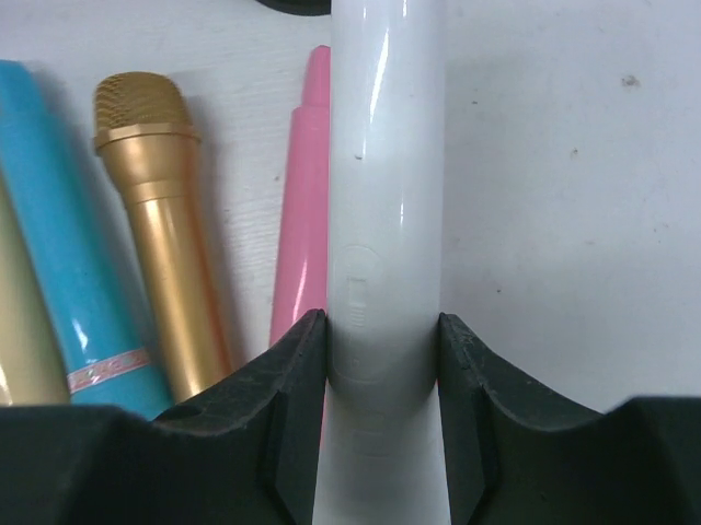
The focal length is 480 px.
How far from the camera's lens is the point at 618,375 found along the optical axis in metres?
0.256

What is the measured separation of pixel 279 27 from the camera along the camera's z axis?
270mm

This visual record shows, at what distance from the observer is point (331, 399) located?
0.137 meters

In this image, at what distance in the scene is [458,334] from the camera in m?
0.118

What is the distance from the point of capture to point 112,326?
24.0cm

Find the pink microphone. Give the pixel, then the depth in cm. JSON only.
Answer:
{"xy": [300, 219], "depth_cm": 23.3}

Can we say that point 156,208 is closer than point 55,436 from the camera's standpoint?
No

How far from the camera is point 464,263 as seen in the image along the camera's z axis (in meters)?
0.262

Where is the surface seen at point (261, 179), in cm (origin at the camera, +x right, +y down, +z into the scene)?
(-4.9, -4.6, 26.9)

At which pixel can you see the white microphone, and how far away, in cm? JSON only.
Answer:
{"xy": [385, 186], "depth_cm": 12.3}

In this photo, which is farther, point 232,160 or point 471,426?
point 232,160

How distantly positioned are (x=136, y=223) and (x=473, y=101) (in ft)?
0.623

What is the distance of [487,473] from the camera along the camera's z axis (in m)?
0.069

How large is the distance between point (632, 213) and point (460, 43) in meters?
0.138

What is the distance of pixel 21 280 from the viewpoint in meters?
0.247

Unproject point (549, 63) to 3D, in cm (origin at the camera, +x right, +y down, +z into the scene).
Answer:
(11.4, -11.4, 26.2)

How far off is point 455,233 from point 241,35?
16.4 cm

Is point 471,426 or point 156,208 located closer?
point 471,426

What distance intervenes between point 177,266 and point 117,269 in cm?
5.3
